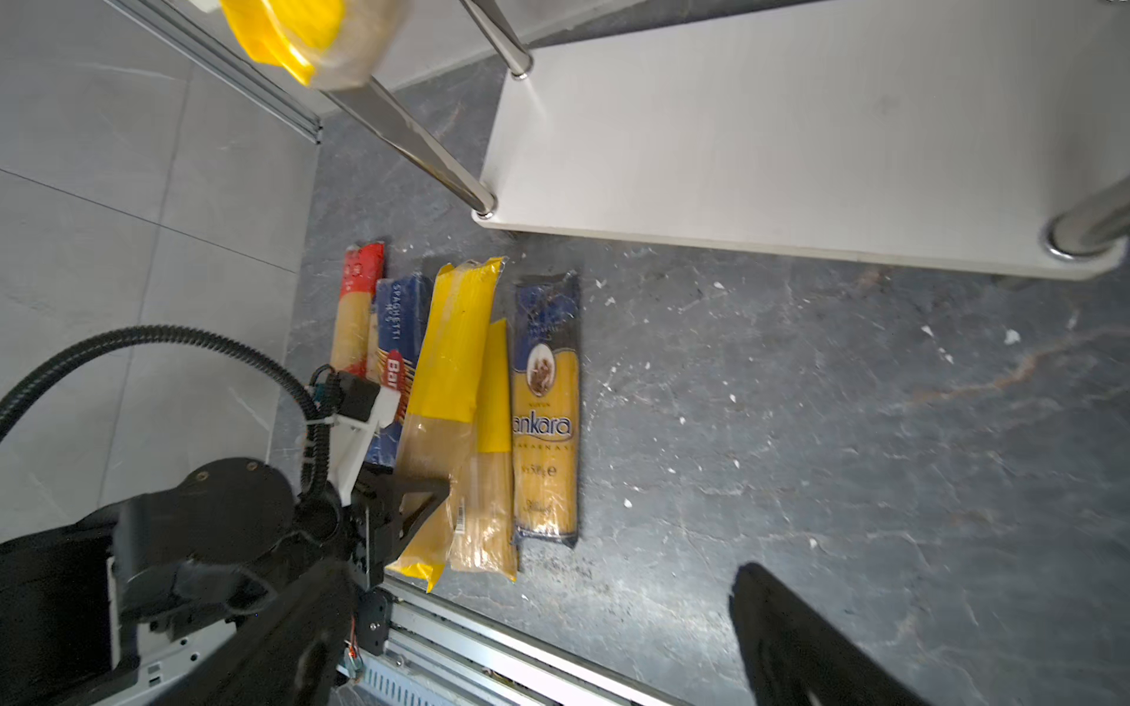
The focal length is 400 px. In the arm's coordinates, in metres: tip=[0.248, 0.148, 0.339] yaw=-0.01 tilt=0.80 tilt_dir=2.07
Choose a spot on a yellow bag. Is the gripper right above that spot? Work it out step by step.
Yellow bag: pixel (437, 439)
Spot straight below the gripper: (691, 474)
Error right in the picture ≈ -0.221 m
Error up in the picture ≈ 0.033 m
Picture right, in the arm's axes = (cos(yaw), sin(yaw)) = (cos(-0.01), sin(-0.01)) = (1.000, -0.010)
Picture up, in the arm's axes = (-sin(yaw), cos(yaw)) = (0.010, 1.000)
Move = error right × picture right + error up × picture up = -0.221 × (1.000, -0.010) + 0.033 × (0.010, 1.000) = (-0.221, 0.035) m
Target = tip + move = (0.248, 0.148) + (-0.221, 0.035) = (0.027, 0.183) m
Length of the move = √((-0.221)² + 0.035²) = 0.224 m
Lined up (within 0.02 m)? 0.224 ≥ 0.02, so no
